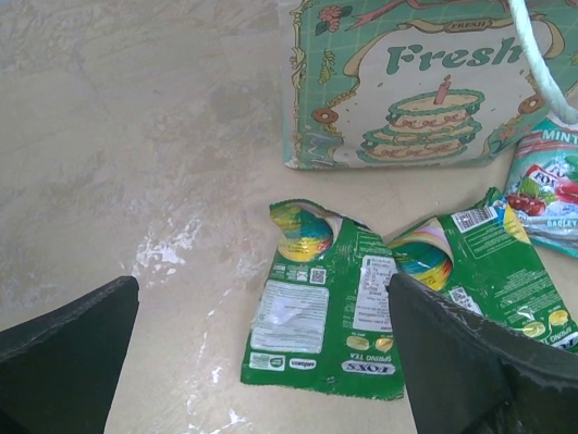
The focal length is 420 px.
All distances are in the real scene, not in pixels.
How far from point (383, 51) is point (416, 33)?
20 millimetres

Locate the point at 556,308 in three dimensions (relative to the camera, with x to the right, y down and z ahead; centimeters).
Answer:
(22.0, 7.5, 34.7)

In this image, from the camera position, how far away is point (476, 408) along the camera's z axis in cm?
8.4

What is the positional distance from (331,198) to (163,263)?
0.548 feet

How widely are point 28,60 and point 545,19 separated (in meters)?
0.473

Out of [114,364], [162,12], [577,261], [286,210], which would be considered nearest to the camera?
[114,364]

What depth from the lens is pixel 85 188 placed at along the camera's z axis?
40.5 centimetres

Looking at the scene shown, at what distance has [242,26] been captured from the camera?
0.456 m

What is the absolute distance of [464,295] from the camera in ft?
1.158

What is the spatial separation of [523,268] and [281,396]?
0.761ft

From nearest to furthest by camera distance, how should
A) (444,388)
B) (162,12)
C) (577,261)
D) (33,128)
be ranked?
(444,388)
(577,261)
(33,128)
(162,12)

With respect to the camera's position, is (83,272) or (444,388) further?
(83,272)

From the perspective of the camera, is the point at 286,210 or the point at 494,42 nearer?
the point at 494,42

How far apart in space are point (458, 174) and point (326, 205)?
0.134 m

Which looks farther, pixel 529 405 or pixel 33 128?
pixel 33 128

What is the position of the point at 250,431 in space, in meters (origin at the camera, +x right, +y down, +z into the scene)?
(-0.032, 0.178, 0.350)

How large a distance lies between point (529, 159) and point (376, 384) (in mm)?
248

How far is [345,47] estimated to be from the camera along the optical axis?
234 millimetres

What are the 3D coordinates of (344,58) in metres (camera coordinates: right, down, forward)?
(0.032, -0.091, 0.241)

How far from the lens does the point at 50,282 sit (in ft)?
1.248

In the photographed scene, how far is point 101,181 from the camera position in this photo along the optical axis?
1.335 feet

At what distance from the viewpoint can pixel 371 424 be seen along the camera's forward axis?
35.2 centimetres

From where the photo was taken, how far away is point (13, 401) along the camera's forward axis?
7.9 cm
